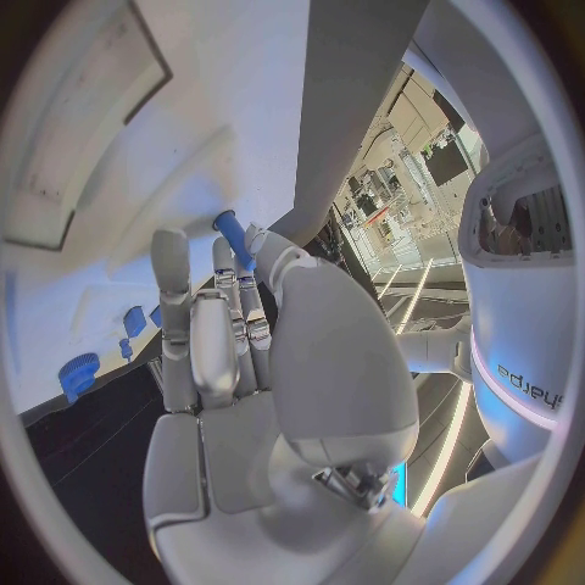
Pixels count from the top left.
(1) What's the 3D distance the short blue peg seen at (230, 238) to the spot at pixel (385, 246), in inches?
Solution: The distance is about 130.0in.
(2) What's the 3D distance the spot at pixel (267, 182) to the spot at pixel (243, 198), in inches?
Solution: The distance is about 1.1in.
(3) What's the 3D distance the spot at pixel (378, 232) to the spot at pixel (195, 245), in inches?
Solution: The distance is about 126.3in.
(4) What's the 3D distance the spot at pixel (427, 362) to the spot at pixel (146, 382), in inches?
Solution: The distance is about 45.2in.
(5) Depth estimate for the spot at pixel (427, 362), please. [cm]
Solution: 30.4cm.
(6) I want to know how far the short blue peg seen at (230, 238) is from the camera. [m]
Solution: About 0.123m from the camera.
